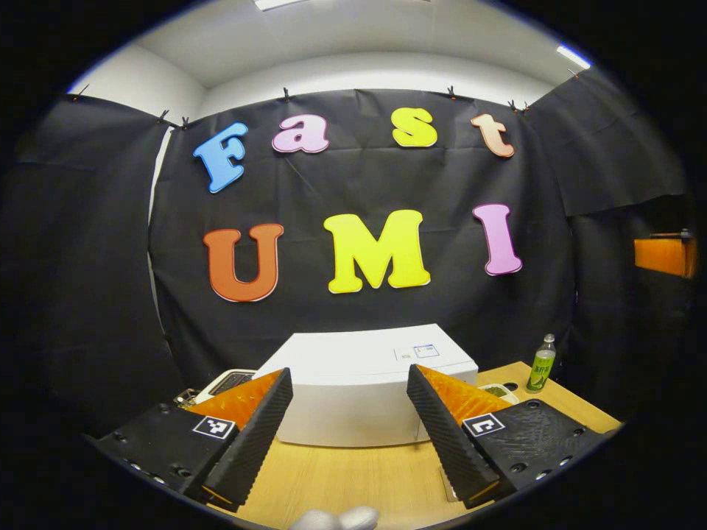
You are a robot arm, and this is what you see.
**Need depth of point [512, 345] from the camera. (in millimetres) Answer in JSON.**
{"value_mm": 746}

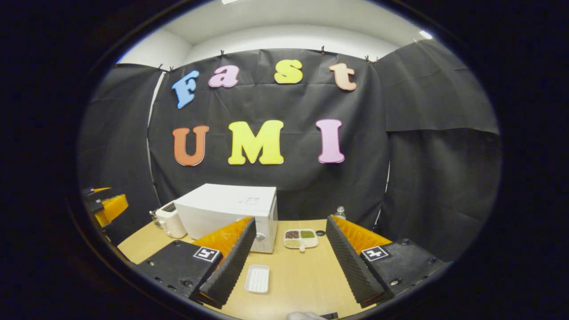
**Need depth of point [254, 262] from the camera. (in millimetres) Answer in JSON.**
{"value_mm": 417}

